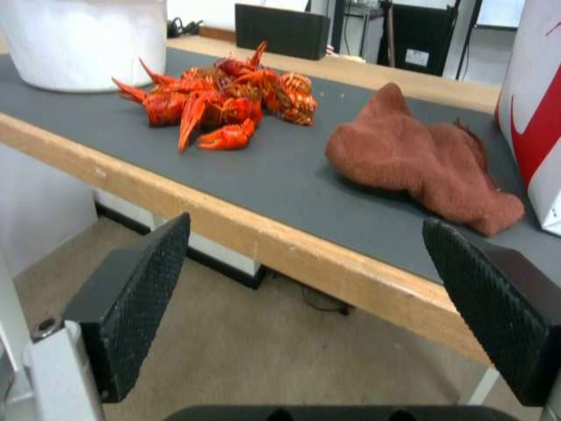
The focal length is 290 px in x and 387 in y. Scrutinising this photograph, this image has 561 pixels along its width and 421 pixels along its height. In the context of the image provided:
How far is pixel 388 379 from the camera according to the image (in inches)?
38.61

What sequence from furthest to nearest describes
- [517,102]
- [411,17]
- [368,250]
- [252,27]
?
1. [411,17]
2. [252,27]
3. [517,102]
4. [368,250]

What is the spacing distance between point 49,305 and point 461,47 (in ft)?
9.49

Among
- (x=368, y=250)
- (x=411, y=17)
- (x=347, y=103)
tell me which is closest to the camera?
(x=368, y=250)

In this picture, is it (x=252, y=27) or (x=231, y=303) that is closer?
(x=252, y=27)

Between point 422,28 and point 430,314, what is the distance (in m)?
2.60

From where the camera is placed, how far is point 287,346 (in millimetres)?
1045

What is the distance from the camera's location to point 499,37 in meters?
2.12

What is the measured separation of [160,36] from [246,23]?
0.36 m

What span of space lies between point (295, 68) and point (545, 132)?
46.4 centimetres

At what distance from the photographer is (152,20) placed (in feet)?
1.30

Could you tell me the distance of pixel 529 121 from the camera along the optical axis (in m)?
0.26

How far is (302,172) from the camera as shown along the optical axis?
259 mm

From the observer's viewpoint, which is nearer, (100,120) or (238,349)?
(100,120)

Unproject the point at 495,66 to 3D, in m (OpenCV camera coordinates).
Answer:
(1.669, -0.850, 2.201)

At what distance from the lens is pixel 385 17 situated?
2181mm

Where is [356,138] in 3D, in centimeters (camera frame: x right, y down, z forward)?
(6.4, -4.7, 24.1)

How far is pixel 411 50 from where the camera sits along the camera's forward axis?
233.6 centimetres

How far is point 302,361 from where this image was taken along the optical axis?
1.00 meters

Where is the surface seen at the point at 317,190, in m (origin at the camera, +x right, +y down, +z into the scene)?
(0.030, -0.014, 0.238)

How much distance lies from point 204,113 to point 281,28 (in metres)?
0.50

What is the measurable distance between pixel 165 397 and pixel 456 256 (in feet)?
3.29
